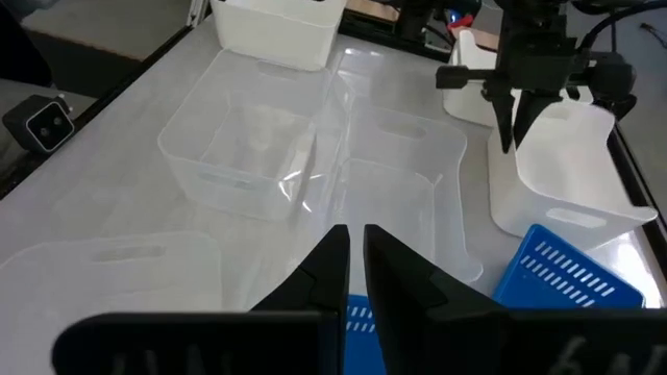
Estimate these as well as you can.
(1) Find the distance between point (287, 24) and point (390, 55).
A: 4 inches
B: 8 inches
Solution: B: 8 inches
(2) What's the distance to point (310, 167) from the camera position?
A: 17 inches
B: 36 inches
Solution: A: 17 inches
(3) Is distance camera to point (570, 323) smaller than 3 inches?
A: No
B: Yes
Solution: B: Yes
